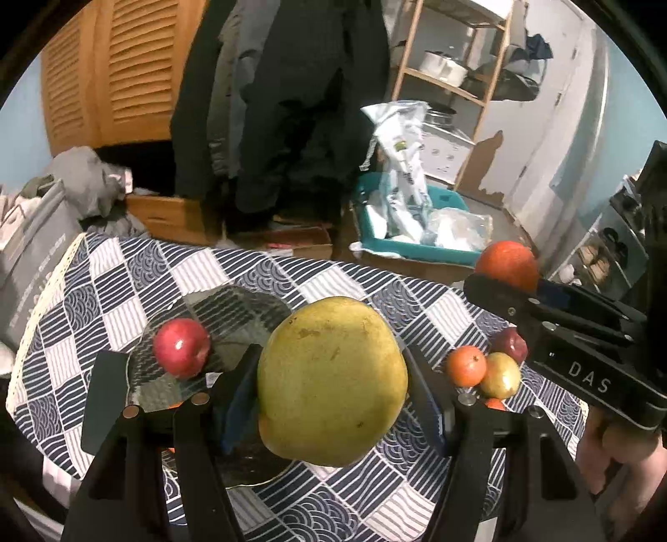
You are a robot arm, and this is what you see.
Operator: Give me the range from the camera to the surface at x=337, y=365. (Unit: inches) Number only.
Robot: 3.2
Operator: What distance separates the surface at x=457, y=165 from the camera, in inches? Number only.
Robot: 26.9
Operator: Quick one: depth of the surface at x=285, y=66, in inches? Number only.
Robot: 13.2
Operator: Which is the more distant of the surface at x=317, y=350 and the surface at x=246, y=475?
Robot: surface at x=246, y=475
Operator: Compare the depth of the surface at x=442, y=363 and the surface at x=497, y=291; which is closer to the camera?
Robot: surface at x=497, y=291
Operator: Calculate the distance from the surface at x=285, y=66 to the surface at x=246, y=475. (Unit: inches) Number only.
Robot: 23.6
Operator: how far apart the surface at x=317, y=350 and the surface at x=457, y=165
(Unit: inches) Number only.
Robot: 32.4
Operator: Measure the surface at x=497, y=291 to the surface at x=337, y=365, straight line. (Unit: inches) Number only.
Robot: 3.7
